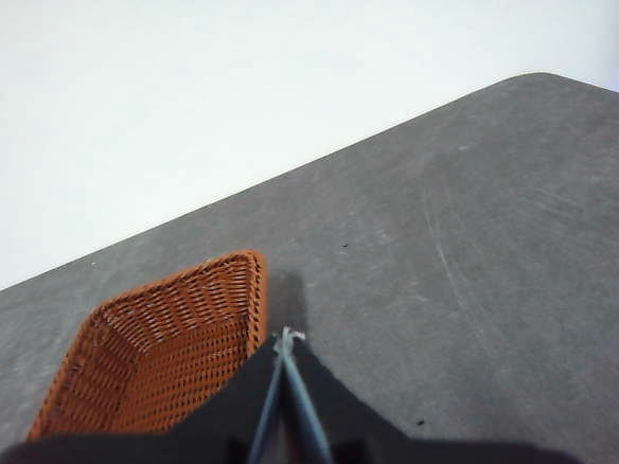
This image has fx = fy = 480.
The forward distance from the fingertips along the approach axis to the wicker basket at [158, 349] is 0.29 m.
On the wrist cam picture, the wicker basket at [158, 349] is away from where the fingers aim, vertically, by 0.19 m down.
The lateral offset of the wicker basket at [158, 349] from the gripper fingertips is 0.13 m left.
